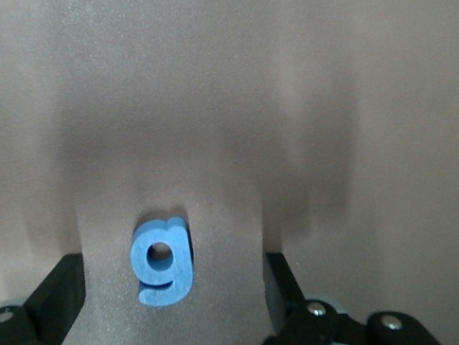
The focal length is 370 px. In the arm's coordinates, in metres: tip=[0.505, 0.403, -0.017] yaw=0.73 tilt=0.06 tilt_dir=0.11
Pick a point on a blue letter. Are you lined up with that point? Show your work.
Blue letter: at (166, 279)
Going straight down, the gripper lands at: (174, 262)
Gap right in the image: about -0.003 m
Gap up in the image: about 0.004 m
Image right, in the arm's axes = (cos(yaw), sin(yaw)) = (cos(0.73), sin(0.73)) = (0.745, 0.667)
Image up, in the arm's axes = (-sin(yaw), cos(yaw)) = (-0.667, 0.745)
Move = gap right * image right + gap up * image up = -0.003 * (0.745, 0.667) + 0.004 * (-0.667, 0.745) = (-0.005, 0.001) m
New position = tip + move = (0.505, 0.403) + (-0.005, 0.001) = (0.500, 0.404) m
Length of the move = sqrt((-0.005)^2 + 0.001^2) = 0.005 m
Lined up (within 0.02 m)? 0.005 < 0.02, so yes
